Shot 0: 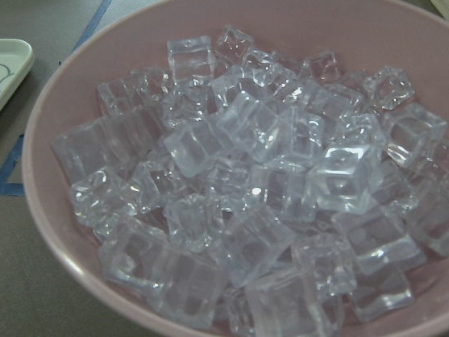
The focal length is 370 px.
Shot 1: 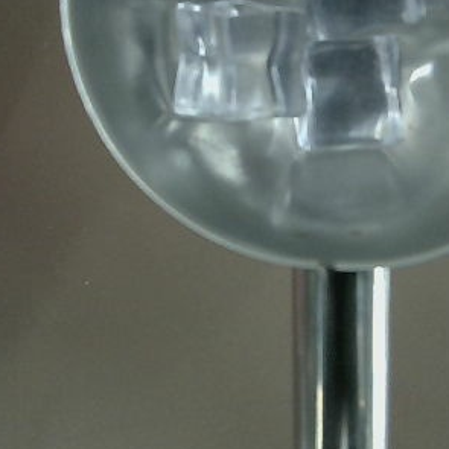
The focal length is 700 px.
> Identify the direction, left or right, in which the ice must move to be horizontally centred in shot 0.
Left
